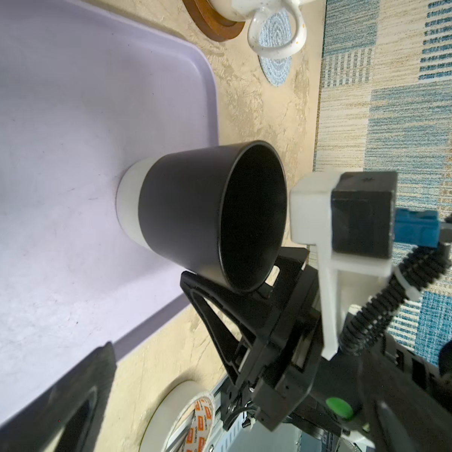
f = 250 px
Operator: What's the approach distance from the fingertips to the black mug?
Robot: 6.7 cm
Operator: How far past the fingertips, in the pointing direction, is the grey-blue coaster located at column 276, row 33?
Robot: 36.2 cm
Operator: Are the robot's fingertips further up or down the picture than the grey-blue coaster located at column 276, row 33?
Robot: Down
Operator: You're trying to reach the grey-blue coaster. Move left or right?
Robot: Right
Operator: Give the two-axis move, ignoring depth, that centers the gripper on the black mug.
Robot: Left by 1.7 cm / up by 3.3 cm
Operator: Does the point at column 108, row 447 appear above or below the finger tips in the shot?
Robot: Below
